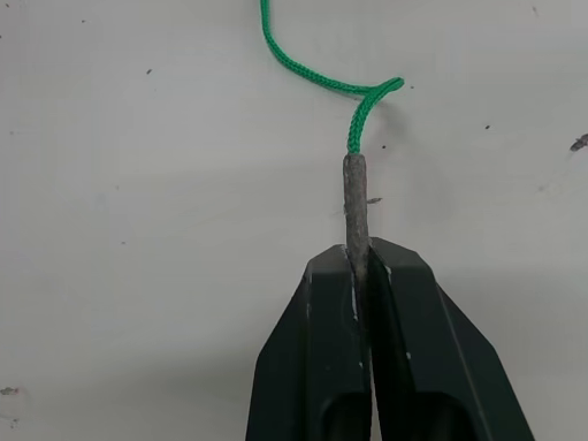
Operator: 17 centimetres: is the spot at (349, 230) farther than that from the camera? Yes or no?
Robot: No
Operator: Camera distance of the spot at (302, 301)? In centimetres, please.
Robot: About 7.6 centimetres
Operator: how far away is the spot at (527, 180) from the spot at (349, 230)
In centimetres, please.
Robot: About 5.4 centimetres
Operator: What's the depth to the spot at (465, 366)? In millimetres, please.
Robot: About 62 millimetres
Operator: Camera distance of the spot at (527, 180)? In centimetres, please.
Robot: About 11.5 centimetres
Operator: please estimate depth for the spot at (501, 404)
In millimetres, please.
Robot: About 60 millimetres
